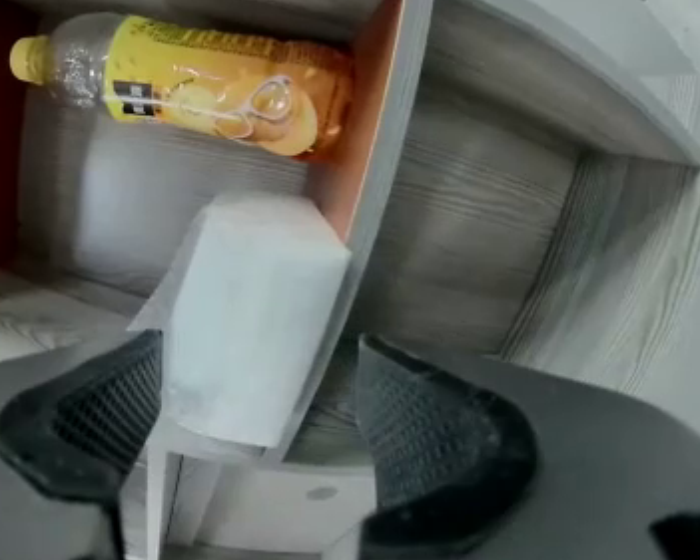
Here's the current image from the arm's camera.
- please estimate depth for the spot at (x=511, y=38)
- roughly 0.11 meters
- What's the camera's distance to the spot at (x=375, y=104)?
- roughly 0.10 meters
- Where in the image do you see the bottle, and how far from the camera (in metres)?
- (x=186, y=82), 0.10 meters
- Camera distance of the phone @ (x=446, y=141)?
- No phone in view, so I can't say.
